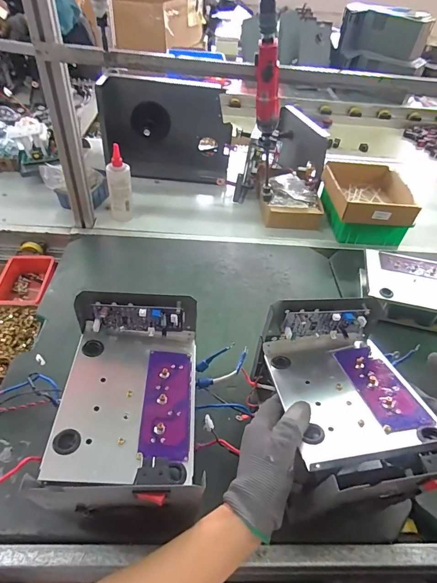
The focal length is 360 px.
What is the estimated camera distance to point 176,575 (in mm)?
315

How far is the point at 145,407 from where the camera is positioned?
0.413 metres

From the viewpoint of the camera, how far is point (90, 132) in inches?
52.38

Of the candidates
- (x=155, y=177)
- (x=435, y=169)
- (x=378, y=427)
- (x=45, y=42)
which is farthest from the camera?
(x=435, y=169)

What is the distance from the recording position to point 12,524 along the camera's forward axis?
0.430 meters

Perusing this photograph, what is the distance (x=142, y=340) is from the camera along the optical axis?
50.9 centimetres

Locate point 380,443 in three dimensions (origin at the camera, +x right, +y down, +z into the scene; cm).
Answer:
(15.7, 14.8, 34.9)

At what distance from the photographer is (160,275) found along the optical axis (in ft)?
2.518

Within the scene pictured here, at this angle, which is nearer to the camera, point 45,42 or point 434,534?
point 434,534

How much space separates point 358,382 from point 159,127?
0.864 m

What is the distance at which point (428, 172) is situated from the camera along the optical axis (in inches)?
53.37

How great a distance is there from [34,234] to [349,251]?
751 mm

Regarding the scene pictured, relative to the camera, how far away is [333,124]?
1.640 metres

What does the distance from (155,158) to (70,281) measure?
1.606 feet

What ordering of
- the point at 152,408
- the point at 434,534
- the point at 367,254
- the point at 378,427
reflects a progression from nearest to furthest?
the point at 378,427, the point at 152,408, the point at 434,534, the point at 367,254

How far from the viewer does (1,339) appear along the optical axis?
65.2 cm

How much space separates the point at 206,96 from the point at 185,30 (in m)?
1.564

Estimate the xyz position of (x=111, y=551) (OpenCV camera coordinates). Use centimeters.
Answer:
(-12.6, 30.7, 42.4)

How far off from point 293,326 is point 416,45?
1.791m

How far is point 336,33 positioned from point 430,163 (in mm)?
880

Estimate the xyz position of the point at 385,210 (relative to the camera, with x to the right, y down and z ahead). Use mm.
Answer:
(375, -183, 809)

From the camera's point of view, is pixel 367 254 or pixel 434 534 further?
pixel 367 254

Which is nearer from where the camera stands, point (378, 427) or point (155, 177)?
point (378, 427)
